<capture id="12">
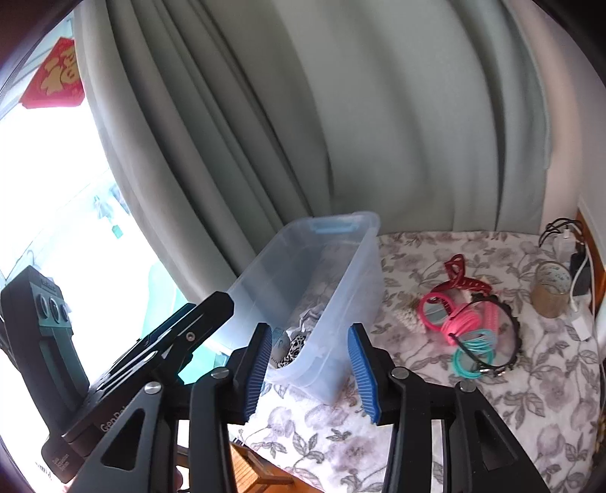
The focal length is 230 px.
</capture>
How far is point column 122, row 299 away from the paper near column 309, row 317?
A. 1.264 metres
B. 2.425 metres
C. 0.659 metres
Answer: A
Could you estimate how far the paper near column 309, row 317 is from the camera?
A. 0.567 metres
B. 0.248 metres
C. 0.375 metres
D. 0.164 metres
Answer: C
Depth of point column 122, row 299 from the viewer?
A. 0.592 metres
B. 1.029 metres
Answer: B
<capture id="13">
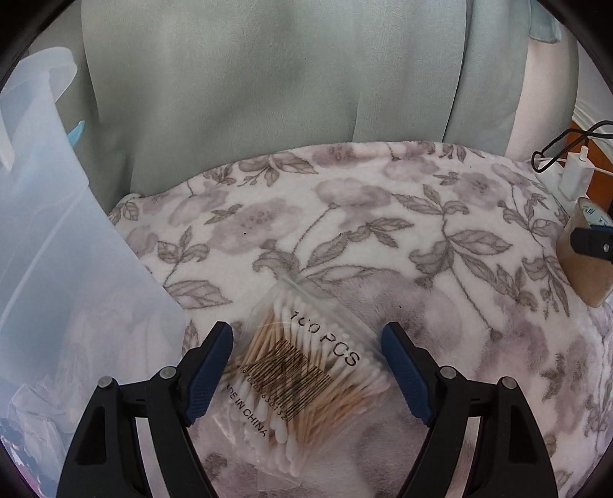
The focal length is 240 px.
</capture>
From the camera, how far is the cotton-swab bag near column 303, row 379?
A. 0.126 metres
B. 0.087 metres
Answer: B
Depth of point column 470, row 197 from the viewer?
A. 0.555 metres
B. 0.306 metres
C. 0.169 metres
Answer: C
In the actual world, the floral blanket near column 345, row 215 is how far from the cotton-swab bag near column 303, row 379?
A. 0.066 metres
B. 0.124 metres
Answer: B
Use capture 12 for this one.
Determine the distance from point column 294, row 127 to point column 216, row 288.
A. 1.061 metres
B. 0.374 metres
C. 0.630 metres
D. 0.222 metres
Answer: B
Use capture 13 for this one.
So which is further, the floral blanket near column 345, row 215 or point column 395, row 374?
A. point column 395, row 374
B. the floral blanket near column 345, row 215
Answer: B
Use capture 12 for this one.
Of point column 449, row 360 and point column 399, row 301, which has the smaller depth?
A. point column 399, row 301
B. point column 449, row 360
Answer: B
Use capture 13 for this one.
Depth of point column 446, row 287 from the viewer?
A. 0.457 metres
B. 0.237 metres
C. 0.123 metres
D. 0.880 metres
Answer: C
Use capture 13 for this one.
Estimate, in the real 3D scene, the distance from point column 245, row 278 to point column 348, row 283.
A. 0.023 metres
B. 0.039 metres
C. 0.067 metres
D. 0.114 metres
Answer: C
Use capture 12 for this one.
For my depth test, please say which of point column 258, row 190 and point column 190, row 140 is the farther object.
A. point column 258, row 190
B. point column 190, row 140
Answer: A
